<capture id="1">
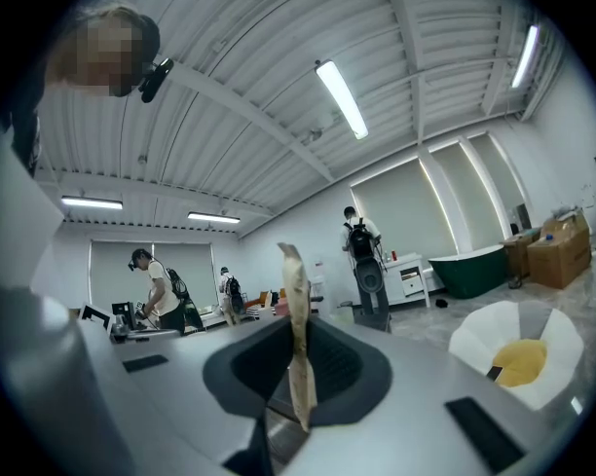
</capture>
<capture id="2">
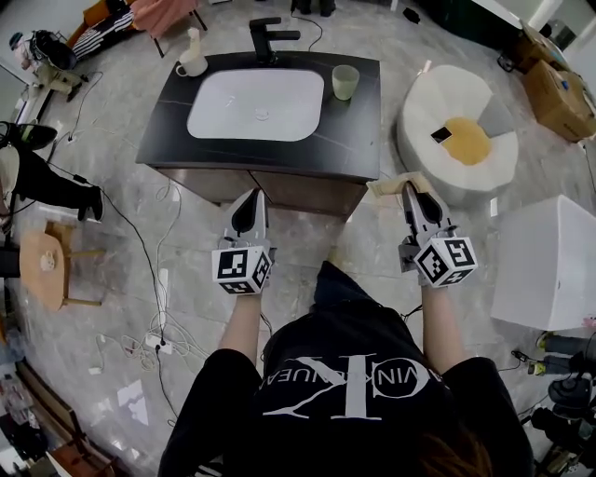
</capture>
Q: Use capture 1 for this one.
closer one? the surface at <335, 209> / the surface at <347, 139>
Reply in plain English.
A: It's the surface at <347, 139>.
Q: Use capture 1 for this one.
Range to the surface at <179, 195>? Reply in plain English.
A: That's 229 cm.
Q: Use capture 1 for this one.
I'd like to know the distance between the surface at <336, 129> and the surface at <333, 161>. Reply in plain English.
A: Just about 79 cm.
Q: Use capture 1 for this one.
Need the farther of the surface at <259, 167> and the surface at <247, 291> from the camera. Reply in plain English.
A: My answer is the surface at <247, 291>.
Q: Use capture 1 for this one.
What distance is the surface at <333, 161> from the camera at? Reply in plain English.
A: About 279 cm.
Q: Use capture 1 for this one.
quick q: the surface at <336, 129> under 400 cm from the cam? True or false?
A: true
